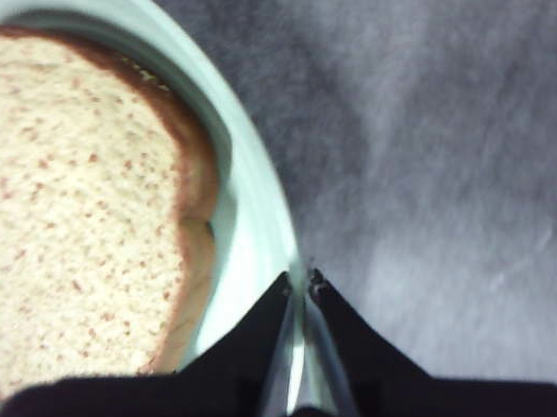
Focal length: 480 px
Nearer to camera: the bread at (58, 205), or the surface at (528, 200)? the surface at (528, 200)
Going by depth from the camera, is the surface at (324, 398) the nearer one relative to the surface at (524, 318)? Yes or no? yes
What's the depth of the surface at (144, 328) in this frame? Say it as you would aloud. sixteen centimetres
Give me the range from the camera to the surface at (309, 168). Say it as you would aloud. fourteen centimetres
